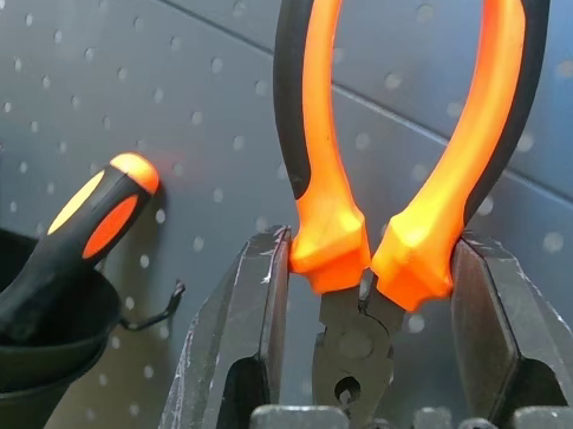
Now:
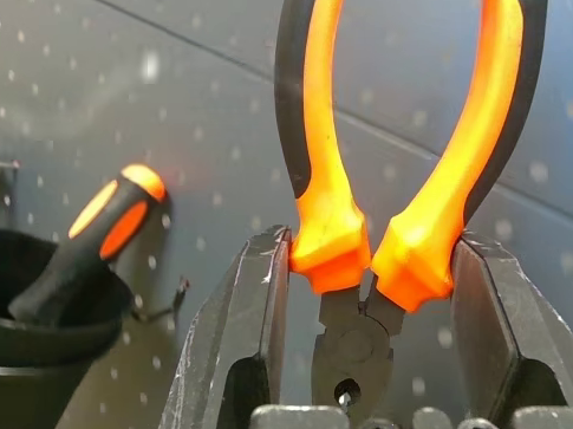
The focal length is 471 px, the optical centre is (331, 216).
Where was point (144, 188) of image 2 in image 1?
[135, 180]
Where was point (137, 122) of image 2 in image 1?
[129, 104]
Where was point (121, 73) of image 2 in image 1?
[111, 48]
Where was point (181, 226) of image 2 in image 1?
[177, 222]
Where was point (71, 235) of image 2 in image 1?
[50, 232]
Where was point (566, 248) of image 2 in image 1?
out of view
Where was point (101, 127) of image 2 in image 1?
[89, 108]
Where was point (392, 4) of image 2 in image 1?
out of view
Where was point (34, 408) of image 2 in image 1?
out of view
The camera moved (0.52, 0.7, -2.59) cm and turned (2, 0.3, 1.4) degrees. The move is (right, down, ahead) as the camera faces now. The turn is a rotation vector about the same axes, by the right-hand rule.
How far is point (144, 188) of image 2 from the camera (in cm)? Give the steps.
Match in image 1: (135, 180)
Lens distortion: small
Without the rotation = (135, 180) rotated by (-2, -0.3, -1.4) degrees = (132, 201)
Parallax in y = 201 − 188 = 13 px
Pixels from centre = 201 − 216 = -15 px
Depth = (focal length × move down − pixels from centre × move ahead) ÷ parallax = (471 × 0.7 − (-15) × (-2.59)) ÷ 13 = (329.7 − 38.85) ÷ 13 = 290.85 ÷ 13 = 22.4 cm
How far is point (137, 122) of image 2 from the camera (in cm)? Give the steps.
Match in image 1: (129, 104)
Lens distortion: small
Without the rotation = (129, 104) rotated by (-2, -0.3, -1.4) degrees = (125, 126)
Parallax in x = 125 − 137 = -12 px
Pixels from centre = 125 − 331 = -206 px
Depth = (focal length × move right − pixels from centre × move ahead) ÷ parallax = (471 × 0.52 − (-206) × (-2.59)) ÷ (-12) = (244.92 − 533.54) ÷ (-12) = -288.62 ÷ (-12) = 24.1 cm
